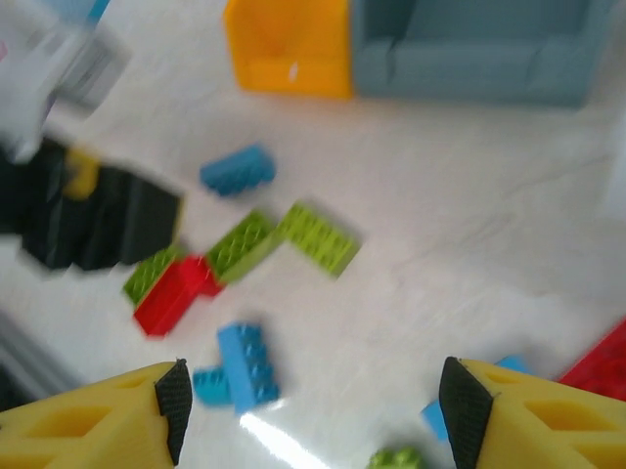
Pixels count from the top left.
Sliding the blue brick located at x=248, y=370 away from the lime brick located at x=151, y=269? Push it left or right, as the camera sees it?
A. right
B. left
A

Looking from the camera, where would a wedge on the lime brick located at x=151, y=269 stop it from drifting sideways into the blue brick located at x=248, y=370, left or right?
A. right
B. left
A

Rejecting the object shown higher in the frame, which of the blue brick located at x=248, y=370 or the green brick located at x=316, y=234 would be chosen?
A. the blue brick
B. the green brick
A

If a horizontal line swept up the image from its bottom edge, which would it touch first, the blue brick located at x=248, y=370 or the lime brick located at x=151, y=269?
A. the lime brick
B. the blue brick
B

